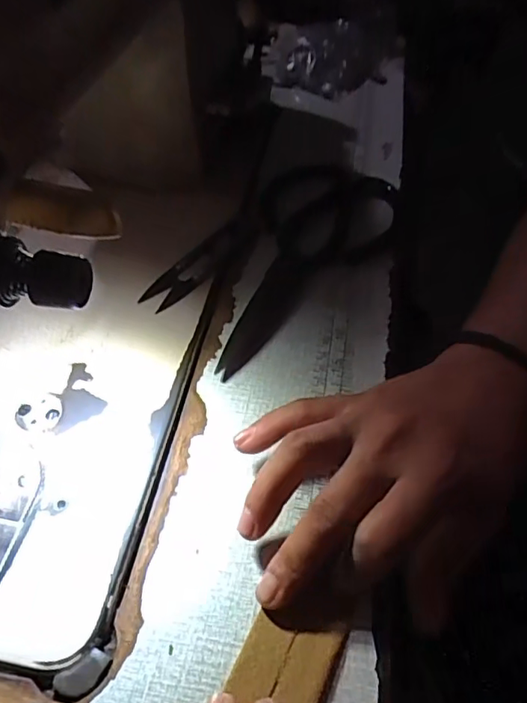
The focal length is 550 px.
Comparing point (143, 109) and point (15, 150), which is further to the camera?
point (15, 150)

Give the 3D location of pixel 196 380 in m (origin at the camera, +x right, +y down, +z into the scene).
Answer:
(-0.038, 0.016, 0.318)

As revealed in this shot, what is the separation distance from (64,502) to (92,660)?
72mm

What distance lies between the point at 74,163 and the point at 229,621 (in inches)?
14.47

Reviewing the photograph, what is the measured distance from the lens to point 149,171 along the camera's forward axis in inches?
16.96

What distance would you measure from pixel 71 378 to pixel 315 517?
16.4cm

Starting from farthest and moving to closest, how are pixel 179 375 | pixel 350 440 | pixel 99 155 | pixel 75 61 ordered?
pixel 99 155 → pixel 75 61 → pixel 179 375 → pixel 350 440

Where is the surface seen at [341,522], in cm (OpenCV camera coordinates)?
(3.2, 7.0, 22.9)

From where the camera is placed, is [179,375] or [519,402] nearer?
[519,402]

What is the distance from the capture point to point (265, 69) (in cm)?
58.7

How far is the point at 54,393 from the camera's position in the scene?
310 mm

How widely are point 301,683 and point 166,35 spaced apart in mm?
360

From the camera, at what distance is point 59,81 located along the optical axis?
0.417m

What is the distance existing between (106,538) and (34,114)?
0.355 metres

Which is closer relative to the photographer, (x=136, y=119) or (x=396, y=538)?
(x=396, y=538)

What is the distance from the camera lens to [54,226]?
203 mm

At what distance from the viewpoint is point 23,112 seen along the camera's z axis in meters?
0.446

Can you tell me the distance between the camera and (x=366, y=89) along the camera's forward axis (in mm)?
562

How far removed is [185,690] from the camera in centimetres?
22.1

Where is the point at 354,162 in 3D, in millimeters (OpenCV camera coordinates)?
(78, -162, 472)

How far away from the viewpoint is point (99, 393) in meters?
0.310

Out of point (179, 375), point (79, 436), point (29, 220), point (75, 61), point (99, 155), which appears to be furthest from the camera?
point (99, 155)

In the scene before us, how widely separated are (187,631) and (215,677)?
0.021 meters
